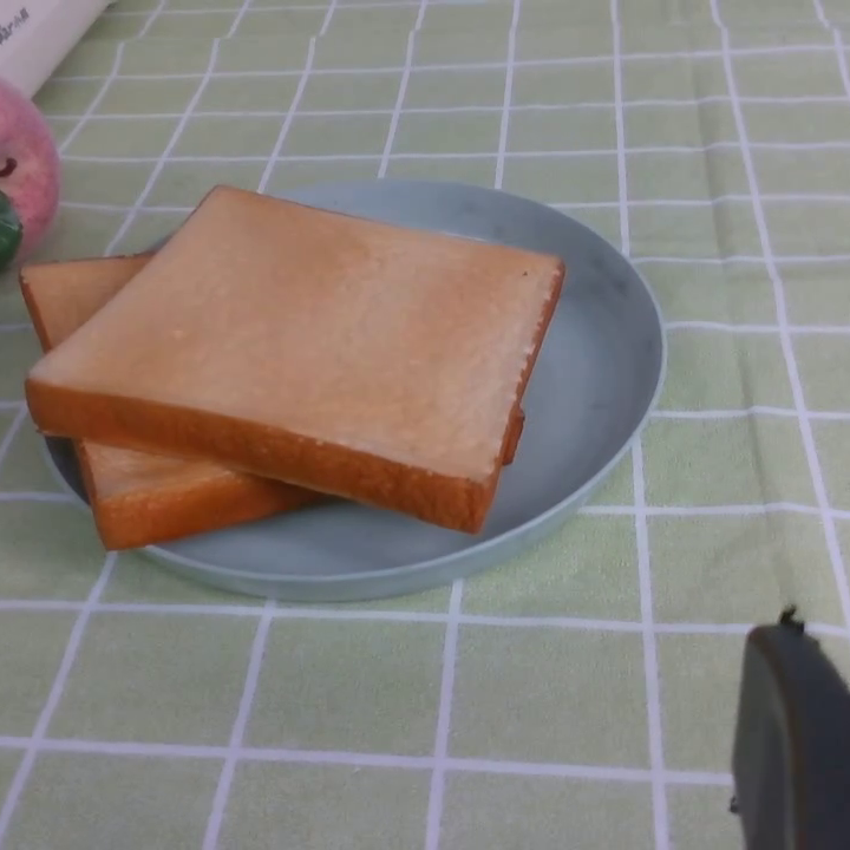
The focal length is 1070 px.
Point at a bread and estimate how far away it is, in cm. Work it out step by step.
Location: (308, 344)
Opposite edges: (108, 298), (521, 396)
Size in the image = √((521 - 108)² + (396 - 298)²) = 424 px
Actual size ≈ 11.6 cm
Distance = focal length · actual size / size in the image = 1070 · 11.6 / 424 = 29.3 cm
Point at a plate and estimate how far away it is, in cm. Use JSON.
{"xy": [592, 378], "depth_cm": 32.7}
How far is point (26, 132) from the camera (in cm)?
37.5
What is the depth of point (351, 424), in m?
0.264
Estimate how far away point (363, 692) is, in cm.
25.8
